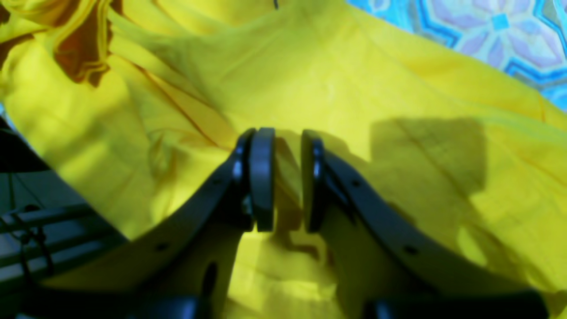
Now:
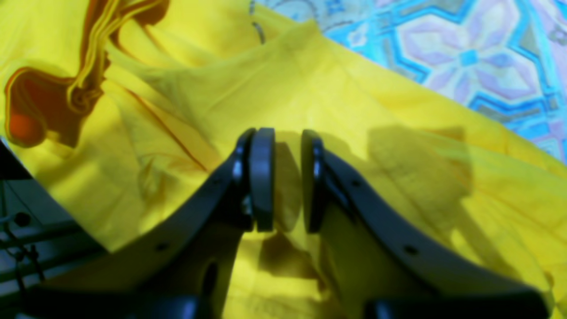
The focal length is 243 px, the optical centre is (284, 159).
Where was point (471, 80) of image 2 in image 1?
[505, 45]
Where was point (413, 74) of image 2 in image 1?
[443, 39]
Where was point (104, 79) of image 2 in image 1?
[110, 53]
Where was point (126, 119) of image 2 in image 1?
[134, 94]
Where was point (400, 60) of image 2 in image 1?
[428, 25]
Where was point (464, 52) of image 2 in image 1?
[495, 16]
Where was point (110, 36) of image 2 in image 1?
[111, 4]
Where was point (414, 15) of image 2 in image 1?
out of view
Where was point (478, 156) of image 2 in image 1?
[517, 122]
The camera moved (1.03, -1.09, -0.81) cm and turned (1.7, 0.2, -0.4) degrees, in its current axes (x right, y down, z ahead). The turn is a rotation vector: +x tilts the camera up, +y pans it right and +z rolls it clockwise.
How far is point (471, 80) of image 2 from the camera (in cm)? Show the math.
Same point in image 1: (505, 45)
Lens distortion: small
Without the rotation = (505, 45) rotated by (-1.7, -0.2, 0.4) degrees = (501, 56)
Shift in x = 501 - 471 = 30 px
Pixels from centre = 501 - 284 = 217 px
Depth = (focal length × move right - pixels from centre × move ahead) / shift = (243 × 1.03 - 217 × (-0.81)) / 30 = (250.29 - (-175.77)) / 30 = 426.06 / 30 = 14.2 cm
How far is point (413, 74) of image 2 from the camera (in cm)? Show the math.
Same point in image 1: (443, 39)
Lens distortion: small
Without the rotation = (443, 39) rotated by (-1.7, -0.2, 0.4) degrees = (440, 49)
Shift in x = 440 - 413 = 27 px
Pixels from centre = 440 - 284 = 156 px
Depth = (focal length × move right - pixels from centre × move ahead) / shift = (243 × 1.03 - 156 × (-0.81)) / 27 = (250.29 - (-126.36)) / 27 = 376.65 / 27 = 13.9 cm
